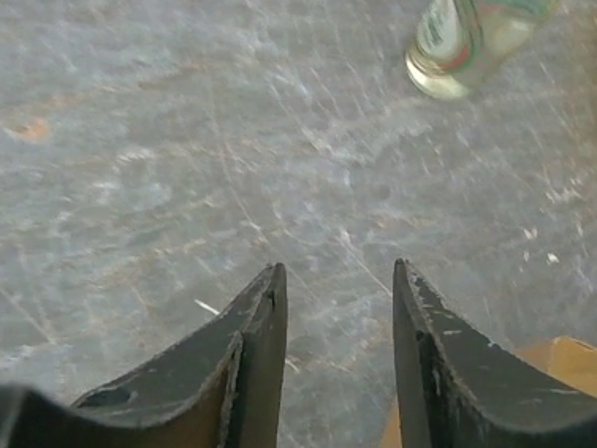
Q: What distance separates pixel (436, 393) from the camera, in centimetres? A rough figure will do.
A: 8 cm.
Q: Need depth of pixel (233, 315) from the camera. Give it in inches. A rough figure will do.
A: 4 in.
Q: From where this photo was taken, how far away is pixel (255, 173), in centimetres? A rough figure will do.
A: 39 cm.
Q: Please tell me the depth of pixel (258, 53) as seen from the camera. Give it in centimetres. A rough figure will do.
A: 43 cm.
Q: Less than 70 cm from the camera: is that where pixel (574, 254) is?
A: Yep.
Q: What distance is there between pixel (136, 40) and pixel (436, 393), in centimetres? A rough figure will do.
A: 37 cm.
